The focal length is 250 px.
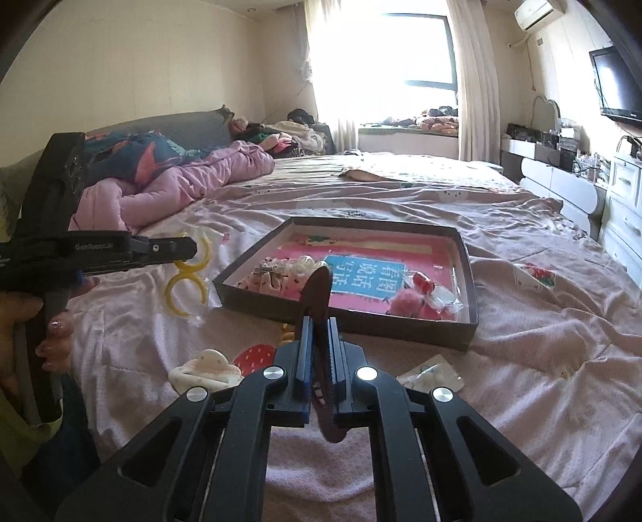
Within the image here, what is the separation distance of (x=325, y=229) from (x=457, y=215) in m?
0.301

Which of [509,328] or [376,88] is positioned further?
[376,88]

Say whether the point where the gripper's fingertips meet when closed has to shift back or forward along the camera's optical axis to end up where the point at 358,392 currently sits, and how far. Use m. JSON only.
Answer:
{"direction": "back", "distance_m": 0.057}

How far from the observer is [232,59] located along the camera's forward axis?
2019 mm

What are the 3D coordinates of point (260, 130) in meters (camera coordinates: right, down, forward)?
(-0.553, -1.269, 2.053)

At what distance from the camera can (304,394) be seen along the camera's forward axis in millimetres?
70

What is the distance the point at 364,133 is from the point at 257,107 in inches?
55.09

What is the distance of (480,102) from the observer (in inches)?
70.22

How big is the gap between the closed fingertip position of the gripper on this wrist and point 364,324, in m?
0.106

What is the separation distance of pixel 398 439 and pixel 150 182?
1043mm

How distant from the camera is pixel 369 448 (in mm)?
134

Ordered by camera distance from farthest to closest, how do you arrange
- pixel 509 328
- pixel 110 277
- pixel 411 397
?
1. pixel 110 277
2. pixel 509 328
3. pixel 411 397

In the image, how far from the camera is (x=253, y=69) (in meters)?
2.379

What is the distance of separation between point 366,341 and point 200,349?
0.173 m

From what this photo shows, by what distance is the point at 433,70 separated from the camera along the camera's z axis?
2193 mm

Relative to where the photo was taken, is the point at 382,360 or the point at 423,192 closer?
the point at 382,360

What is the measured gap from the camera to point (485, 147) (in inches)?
79.18

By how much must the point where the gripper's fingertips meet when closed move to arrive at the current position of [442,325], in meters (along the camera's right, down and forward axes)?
(0.108, 0.017, 0.063)

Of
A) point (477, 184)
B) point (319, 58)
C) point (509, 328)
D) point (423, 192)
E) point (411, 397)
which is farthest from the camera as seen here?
point (319, 58)

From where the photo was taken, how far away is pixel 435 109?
7.461 feet

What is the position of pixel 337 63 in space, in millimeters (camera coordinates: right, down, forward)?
(224, -2332, 2165)

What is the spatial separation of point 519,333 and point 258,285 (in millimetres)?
306

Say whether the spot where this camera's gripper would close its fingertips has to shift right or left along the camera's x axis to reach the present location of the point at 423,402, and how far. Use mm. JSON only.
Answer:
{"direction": "right", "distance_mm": 36}

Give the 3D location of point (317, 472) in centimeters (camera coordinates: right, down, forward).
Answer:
(-0.1, 13.7, 12.0)

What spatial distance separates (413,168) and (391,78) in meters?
2.383

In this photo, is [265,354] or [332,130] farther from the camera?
[332,130]

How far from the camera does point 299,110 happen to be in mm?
2550
